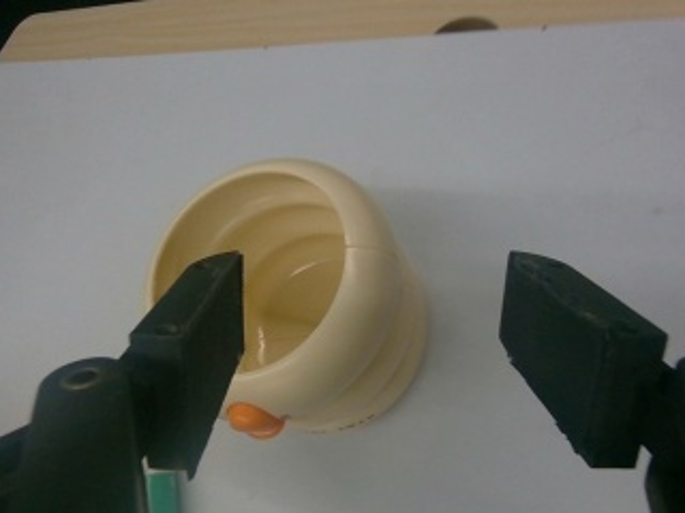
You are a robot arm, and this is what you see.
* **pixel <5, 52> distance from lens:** 53.7 cm
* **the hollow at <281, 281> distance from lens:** 21.0 cm
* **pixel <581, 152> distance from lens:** 24.9 cm
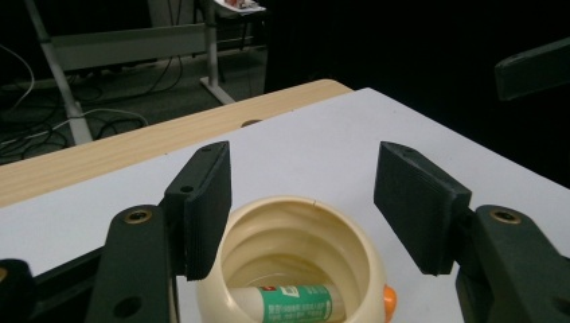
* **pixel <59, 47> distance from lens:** 125.5 cm
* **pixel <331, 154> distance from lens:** 38.9 cm
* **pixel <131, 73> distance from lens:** 190.0 cm
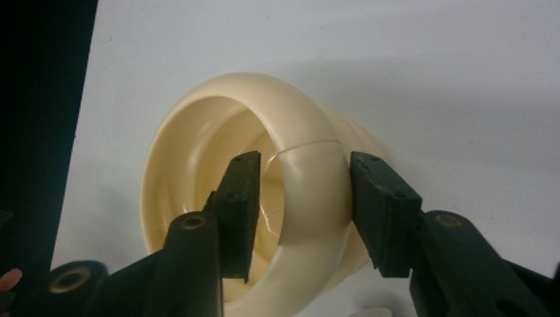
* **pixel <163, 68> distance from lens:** 30.3 cm
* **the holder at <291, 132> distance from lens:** 7.7 cm
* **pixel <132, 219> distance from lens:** 31.2 cm
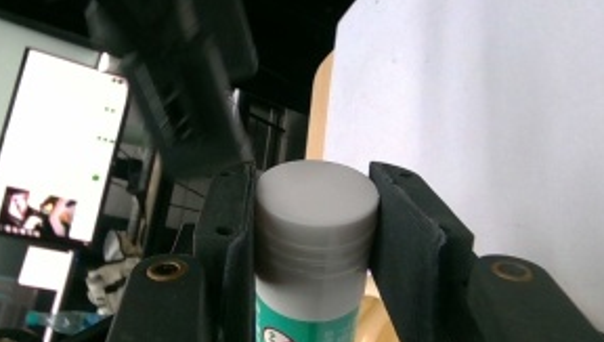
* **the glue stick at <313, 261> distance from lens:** 9.5 cm
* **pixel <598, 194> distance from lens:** 22.1 cm
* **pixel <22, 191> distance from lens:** 133.4 cm
